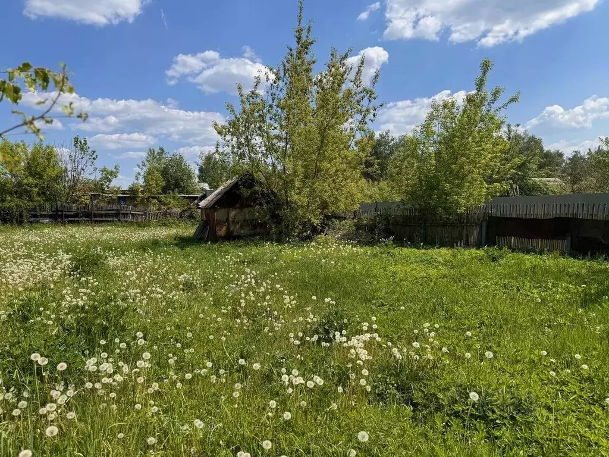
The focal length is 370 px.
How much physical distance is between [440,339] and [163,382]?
3632 mm

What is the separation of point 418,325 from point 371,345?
1.12m

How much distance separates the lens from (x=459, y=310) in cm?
628

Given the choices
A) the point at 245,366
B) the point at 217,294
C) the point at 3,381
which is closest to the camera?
the point at 3,381

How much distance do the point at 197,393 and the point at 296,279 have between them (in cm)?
533

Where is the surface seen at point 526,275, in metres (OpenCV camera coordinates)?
(5.34, 1.12, 8.79)

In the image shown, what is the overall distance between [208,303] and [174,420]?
397 cm

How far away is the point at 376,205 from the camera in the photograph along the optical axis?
65.0ft

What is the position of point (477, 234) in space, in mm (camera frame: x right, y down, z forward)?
(7247, 261, 15289)

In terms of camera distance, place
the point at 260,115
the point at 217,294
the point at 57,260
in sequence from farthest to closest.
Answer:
the point at 260,115, the point at 57,260, the point at 217,294

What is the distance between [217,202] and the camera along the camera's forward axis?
18.6 metres

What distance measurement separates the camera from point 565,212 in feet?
41.5

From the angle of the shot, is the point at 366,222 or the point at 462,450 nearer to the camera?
the point at 462,450

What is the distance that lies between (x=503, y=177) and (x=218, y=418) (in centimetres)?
2750

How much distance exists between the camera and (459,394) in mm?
3473

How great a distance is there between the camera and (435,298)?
705 cm

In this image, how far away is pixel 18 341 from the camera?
3889 millimetres

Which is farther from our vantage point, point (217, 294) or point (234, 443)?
point (217, 294)

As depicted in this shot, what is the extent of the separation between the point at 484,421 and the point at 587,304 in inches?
195

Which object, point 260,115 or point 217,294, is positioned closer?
point 217,294

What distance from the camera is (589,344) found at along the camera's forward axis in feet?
15.7

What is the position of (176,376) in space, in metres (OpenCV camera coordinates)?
(-1.31, 1.52, 3.74)

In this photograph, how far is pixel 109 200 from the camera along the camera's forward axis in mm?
36562
